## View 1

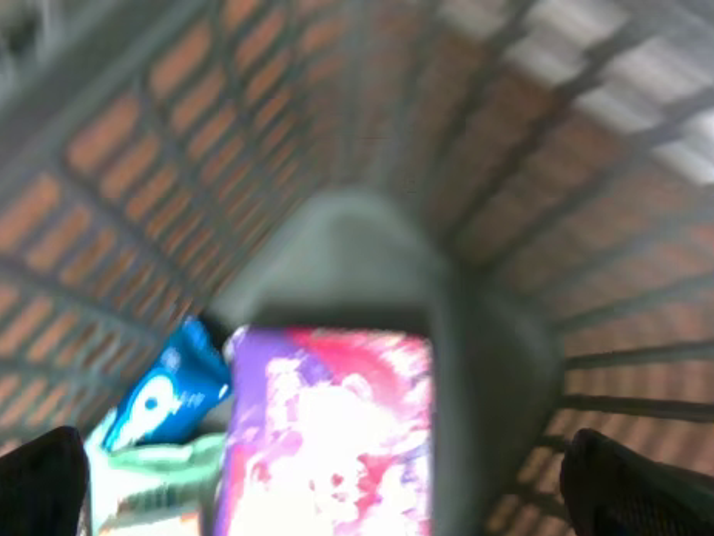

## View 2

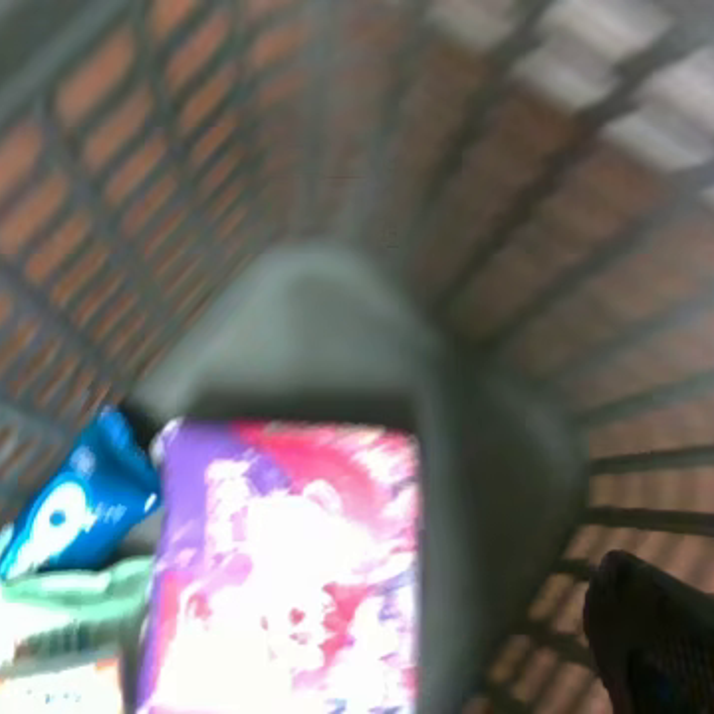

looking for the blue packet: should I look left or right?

left

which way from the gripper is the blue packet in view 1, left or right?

left

